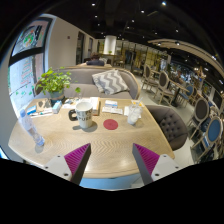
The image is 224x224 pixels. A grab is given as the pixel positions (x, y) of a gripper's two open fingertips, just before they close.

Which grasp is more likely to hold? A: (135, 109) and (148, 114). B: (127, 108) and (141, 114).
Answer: B

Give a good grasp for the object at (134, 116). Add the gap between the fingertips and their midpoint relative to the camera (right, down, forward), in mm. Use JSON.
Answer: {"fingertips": [[127, 109], [141, 113]], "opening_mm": 90, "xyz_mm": [137, -1, 526]}

